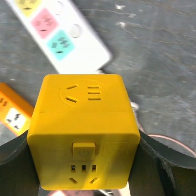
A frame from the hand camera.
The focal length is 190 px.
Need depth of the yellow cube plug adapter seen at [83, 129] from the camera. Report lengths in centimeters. 9.3 cm
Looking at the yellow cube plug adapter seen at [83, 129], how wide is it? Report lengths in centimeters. 5.6 cm
